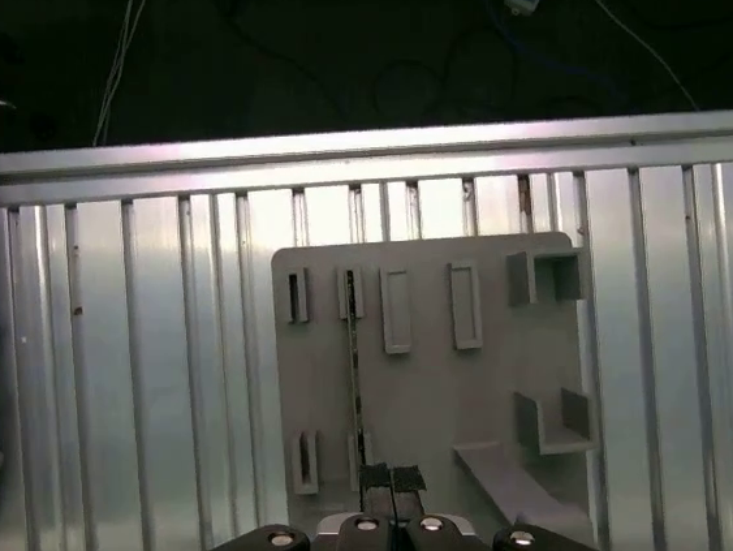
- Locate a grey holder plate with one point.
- (464, 400)
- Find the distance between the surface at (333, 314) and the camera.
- About 35.0 centimeters.
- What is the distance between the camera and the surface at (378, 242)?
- About 35.3 centimeters.
